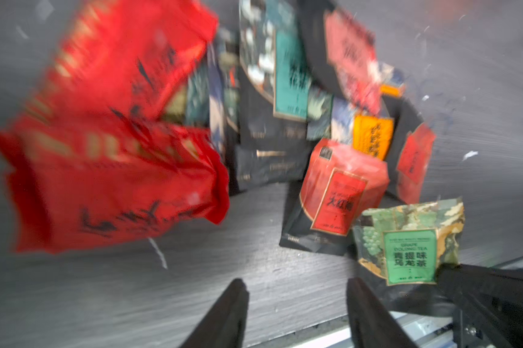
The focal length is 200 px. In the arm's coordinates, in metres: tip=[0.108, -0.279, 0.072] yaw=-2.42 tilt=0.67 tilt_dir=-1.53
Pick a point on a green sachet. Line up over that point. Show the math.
Green sachet: pixel (406, 240)
Spot straight below the gripper: (253, 251)
Gap right in the picture ~ 0.096 m
Gap up in the picture ~ 0.010 m
Picture right, in the arm's axes = (cos(yaw), sin(yaw)) = (cos(-2.42), sin(-2.42)) = (-0.751, -0.661)
Picture up, in the arm's axes = (-sin(yaw), cos(yaw)) = (0.661, -0.751)
Move = gap right * picture right + gap up * picture up = 0.096 * (-0.751, -0.661) + 0.010 * (0.661, -0.751) = (-0.065, -0.071) m
Goal = tip + move = (0.108, -0.279) + (-0.065, -0.071) = (0.043, -0.350) m
Distance to move = sqrt((-0.065)**2 + (-0.071)**2) = 0.096 m
Already lined up (within 0.02 m)? 0.096 >= 0.02, so no
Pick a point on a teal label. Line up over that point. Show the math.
Teal label: pixel (293, 77)
Spot straight below the gripper: (253, 251)
Gap right in the picture ~ 0.016 m
Gap up in the picture ~ 0.112 m
Picture right, in the arm's axes = (cos(yaw), sin(yaw)) = (cos(-2.42), sin(-2.42)) = (-0.751, -0.661)
Picture up, in the arm's axes = (-sin(yaw), cos(yaw)) = (0.661, -0.751)
Move = gap right * picture right + gap up * picture up = 0.016 * (-0.751, -0.661) + 0.112 * (0.661, -0.751) = (0.062, -0.095) m
Goal = tip + move = (0.108, -0.279) + (0.062, -0.095) = (0.170, -0.374) m
Distance to move = sqrt(0.062**2 + (-0.095)**2) = 0.113 m
Already lined up (within 0.02 m)? 0.113 >= 0.02, so no
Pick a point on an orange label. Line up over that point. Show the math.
Orange label: pixel (345, 187)
Spot straight below the gripper: (253, 251)
Gap right in the picture ~ 0.069 m
Gap up in the picture ~ 0.045 m
Picture right, in the arm's axes = (cos(yaw), sin(yaw)) = (cos(-2.42), sin(-2.42)) = (-0.751, -0.661)
Picture up, in the arm's axes = (-sin(yaw), cos(yaw)) = (0.661, -0.751)
Move = gap right * picture right + gap up * picture up = 0.069 * (-0.751, -0.661) + 0.045 * (0.661, -0.751) = (-0.022, -0.079) m
Goal = tip + move = (0.108, -0.279) + (-0.022, -0.079) = (0.086, -0.358) m
Distance to move = sqrt((-0.022)**2 + (-0.079)**2) = 0.082 m
Already lined up (within 0.02 m)? 0.082 >= 0.02, so no
